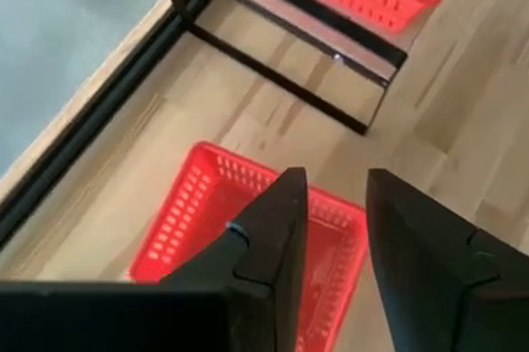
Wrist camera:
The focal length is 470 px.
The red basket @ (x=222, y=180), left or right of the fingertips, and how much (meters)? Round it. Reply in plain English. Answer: Should be 0.08 m to the left.
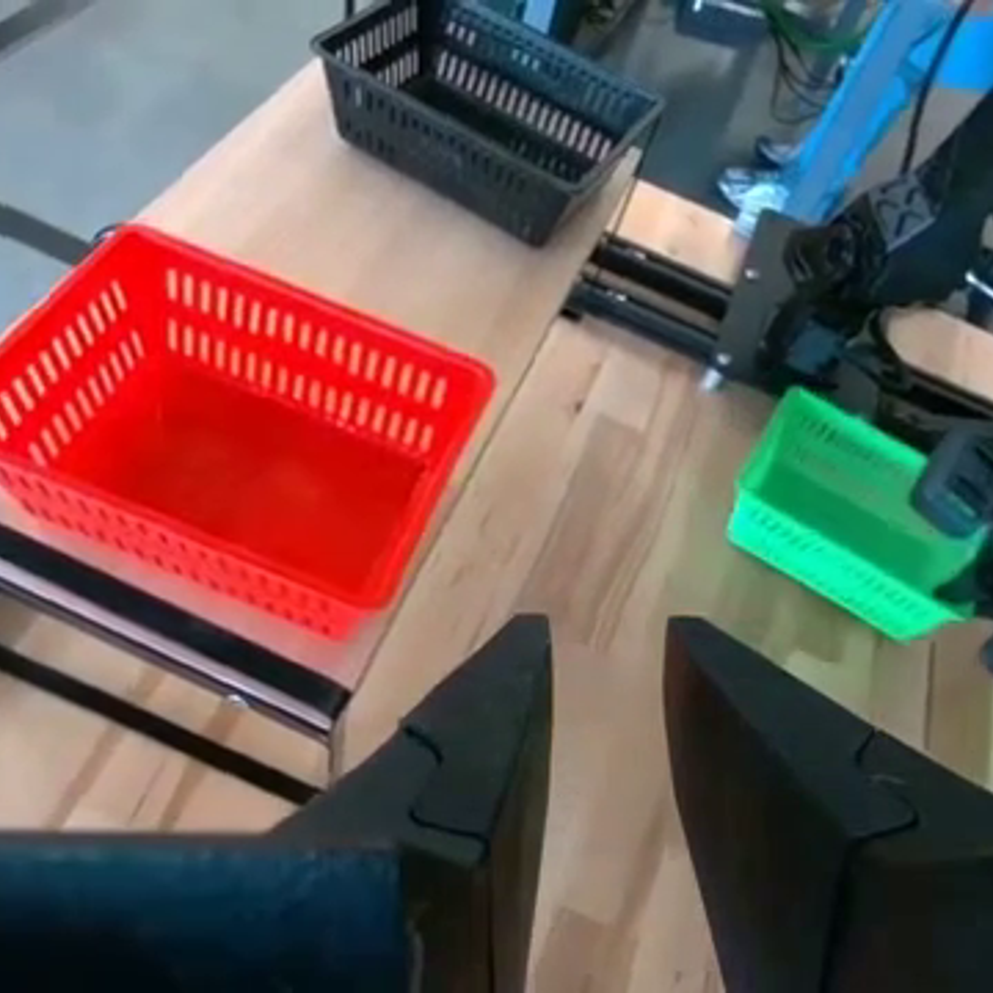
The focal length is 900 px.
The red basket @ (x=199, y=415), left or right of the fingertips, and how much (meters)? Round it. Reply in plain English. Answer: Should be 0.15 m to the left.
